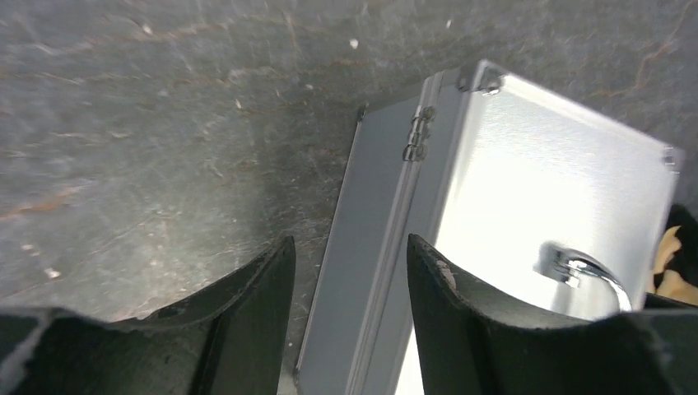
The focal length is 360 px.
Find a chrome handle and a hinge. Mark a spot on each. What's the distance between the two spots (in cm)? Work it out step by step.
Chrome handle: at (570, 263), depth: about 18.1 cm
Hinge: at (415, 150), depth: about 19.7 cm
Gap across the image: about 9.8 cm
Depth gap = 19.7 - 18.1 = 1.6 cm
Total distance = sqrt(gap across the image^2 + depth gap^2) = sqrt(9.8^2 + 1.6^2) = 9.9 cm
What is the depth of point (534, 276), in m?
0.186
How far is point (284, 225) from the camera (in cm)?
30.0
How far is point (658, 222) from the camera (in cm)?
21.2
